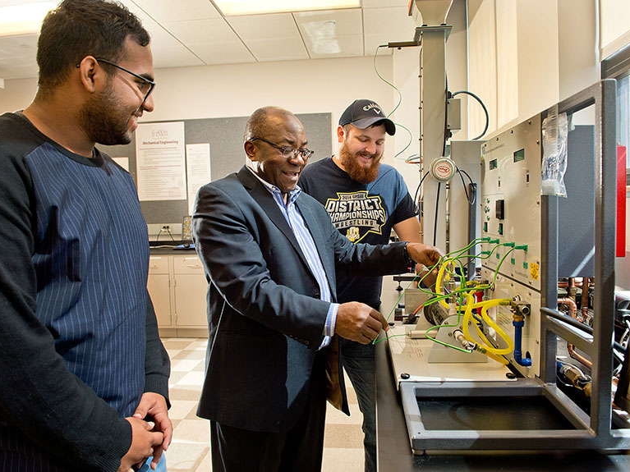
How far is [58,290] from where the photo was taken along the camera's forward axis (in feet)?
2.60

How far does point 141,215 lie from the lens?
112 centimetres

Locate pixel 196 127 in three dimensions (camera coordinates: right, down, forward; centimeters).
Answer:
(-129, -118, 457)

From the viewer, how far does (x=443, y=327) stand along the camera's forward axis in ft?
3.84

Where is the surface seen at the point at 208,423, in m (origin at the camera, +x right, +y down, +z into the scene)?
(-0.66, 1.17, 2.60)

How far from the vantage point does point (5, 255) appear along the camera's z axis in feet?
2.28

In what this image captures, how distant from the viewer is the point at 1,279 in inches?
26.9

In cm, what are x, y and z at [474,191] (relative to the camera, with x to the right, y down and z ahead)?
(64, -18, 166)

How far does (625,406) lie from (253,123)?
120cm

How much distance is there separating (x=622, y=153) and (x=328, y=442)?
82.0 inches

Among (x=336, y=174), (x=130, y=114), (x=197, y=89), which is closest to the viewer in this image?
(x=130, y=114)

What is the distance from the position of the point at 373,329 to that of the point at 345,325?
8 cm

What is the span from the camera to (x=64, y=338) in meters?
0.80

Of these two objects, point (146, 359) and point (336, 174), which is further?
point (336, 174)

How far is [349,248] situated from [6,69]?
15.4 ft

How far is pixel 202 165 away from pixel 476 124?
2850 millimetres

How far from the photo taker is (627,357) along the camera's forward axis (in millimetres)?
694

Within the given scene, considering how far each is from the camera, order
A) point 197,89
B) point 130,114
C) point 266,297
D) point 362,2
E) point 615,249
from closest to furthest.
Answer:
1. point 615,249
2. point 130,114
3. point 266,297
4. point 362,2
5. point 197,89

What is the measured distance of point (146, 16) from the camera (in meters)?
3.34

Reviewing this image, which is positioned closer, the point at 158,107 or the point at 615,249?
the point at 615,249

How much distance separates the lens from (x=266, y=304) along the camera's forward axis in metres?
1.13

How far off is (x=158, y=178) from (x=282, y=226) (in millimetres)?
3793
